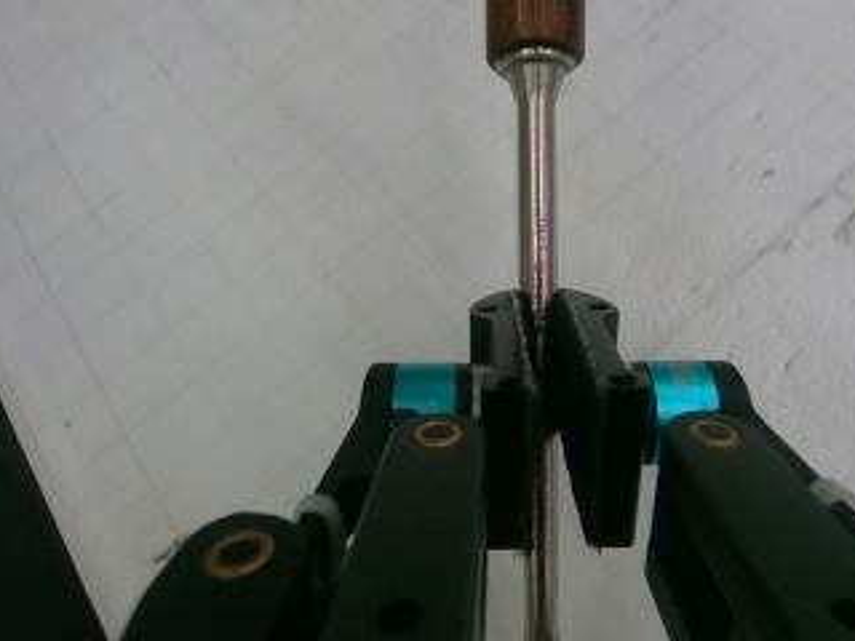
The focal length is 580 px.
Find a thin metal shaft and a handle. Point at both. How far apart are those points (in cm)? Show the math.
Thin metal shaft: at (533, 174), depth ~ 9.2 cm
Handle: at (533, 30), depth ~ 8.7 cm
Difference in the image plane ~ 2.1 cm
Depth difference = 9.2 - 8.7 = 0.5 cm
Distance = sqrt(difference in the image plane**2 + depth difference**2) = sqrt(2.1**2 + 0.5**2) = 2.2 cm
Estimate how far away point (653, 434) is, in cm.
7.5
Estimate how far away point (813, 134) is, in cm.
16.2
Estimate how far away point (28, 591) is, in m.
0.148
